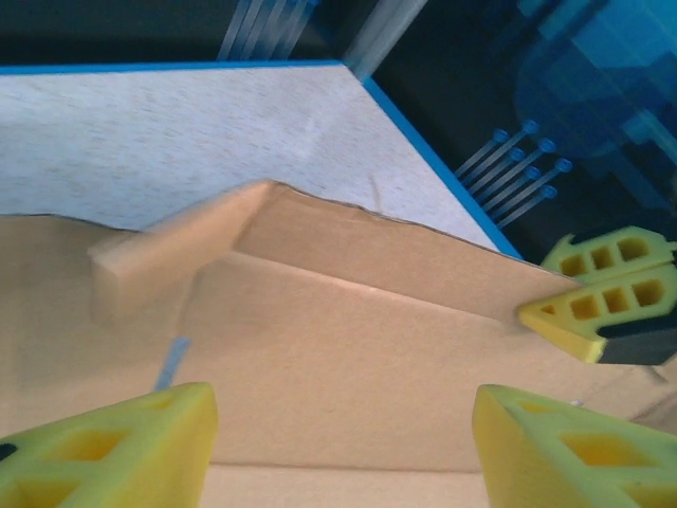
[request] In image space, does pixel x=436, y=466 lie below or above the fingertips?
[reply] Below.
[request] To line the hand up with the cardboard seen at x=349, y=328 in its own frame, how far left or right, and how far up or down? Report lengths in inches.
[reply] Right by 0.1 in, down by 1.6 in.
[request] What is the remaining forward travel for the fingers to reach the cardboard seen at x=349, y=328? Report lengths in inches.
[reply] About 3.2 in.
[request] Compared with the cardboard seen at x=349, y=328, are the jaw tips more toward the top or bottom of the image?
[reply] Bottom.
